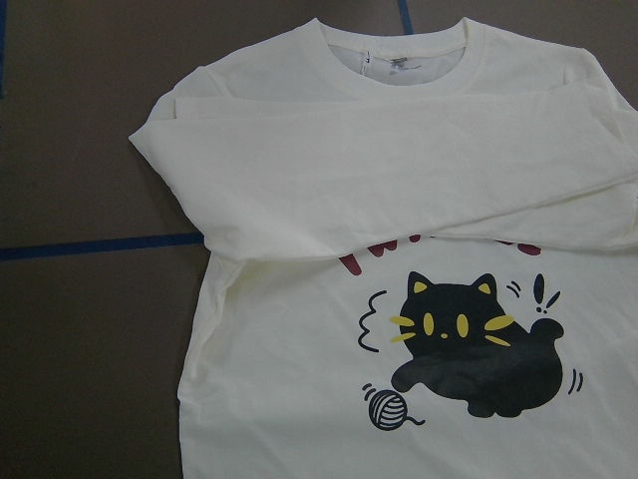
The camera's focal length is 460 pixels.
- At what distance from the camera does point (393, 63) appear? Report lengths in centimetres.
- 47.6 cm
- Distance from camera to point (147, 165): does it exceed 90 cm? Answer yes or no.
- no
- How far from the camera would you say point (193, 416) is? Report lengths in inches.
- 13.9 in
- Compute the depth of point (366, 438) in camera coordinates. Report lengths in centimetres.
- 36.6 cm
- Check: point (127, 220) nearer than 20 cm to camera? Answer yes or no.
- no
